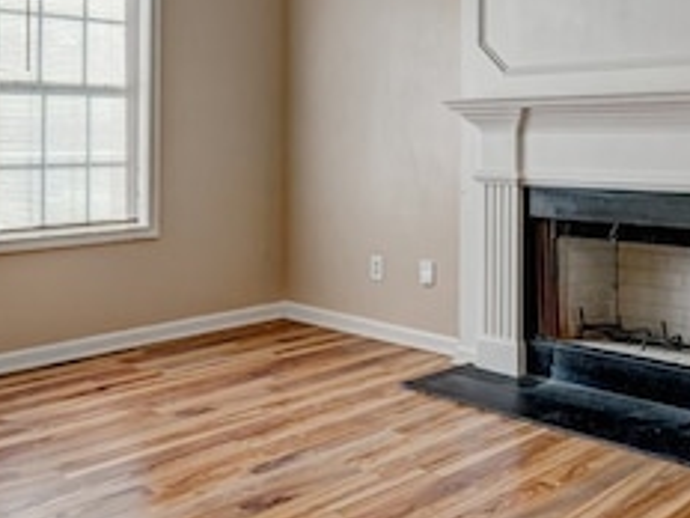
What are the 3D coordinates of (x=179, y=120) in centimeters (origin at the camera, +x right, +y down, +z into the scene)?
(-92, -78, 475)

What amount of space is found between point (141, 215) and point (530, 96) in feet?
7.08

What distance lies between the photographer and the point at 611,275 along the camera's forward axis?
3950mm

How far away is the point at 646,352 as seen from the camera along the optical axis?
377 cm

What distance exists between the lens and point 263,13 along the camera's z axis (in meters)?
5.04

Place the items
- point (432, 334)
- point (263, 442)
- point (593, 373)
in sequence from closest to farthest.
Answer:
1. point (263, 442)
2. point (593, 373)
3. point (432, 334)

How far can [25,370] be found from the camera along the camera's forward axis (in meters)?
4.22

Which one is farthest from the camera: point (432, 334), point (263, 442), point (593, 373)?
point (432, 334)

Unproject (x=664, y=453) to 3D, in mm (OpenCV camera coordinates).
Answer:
(1115, 664, 3147)

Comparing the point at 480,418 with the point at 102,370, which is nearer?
the point at 480,418

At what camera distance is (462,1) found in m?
4.13

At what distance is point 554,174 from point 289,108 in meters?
1.93

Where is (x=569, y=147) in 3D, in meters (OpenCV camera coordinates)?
(0.99, -0.50, 3.81)

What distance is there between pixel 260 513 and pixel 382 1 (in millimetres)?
2940

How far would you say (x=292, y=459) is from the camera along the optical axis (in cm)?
311

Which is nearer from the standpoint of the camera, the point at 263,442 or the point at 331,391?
the point at 263,442

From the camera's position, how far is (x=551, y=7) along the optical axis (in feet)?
12.5

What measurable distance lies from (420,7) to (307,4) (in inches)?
33.8

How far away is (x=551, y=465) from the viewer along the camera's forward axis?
10.1 feet

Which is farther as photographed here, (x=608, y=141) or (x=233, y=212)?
(x=233, y=212)

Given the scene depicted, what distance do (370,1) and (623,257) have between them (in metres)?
1.96

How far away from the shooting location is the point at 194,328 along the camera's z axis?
494cm

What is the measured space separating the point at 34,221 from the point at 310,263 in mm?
1631
